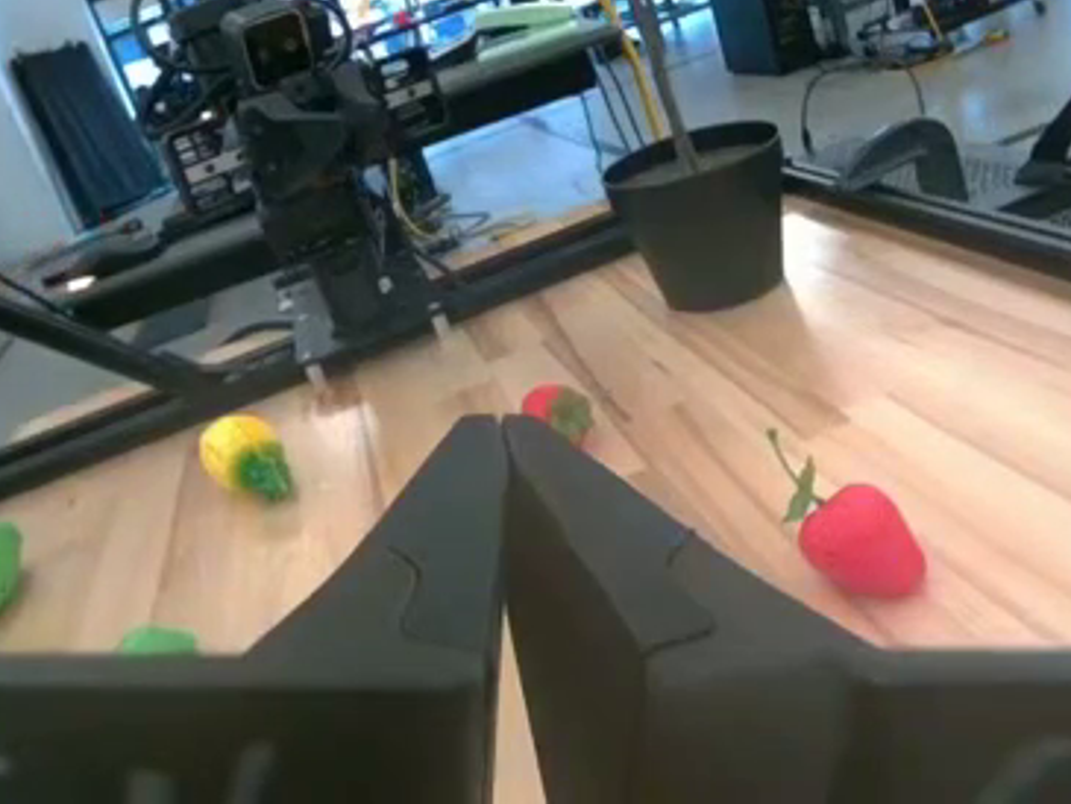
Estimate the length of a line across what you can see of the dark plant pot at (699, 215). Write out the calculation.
Real size ≈ 9.2 cm
Opposite edges: (634, 238), (779, 202)
Size in the image = √((779 − 634)² + (238 − 202)²) = 149 px
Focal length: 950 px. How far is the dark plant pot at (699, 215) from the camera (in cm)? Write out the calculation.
Depth = focal length × real size ÷ size in the image = 950 × 9.2 ÷ 149 = 58.7 cm
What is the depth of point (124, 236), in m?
1.167
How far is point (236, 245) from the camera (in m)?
1.115
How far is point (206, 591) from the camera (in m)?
0.518
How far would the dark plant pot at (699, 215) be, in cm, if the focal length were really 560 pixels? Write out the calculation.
Depth = focal length × real size ÷ size in the image = 560 × 9.2 ÷ 149 = 34.6 cm
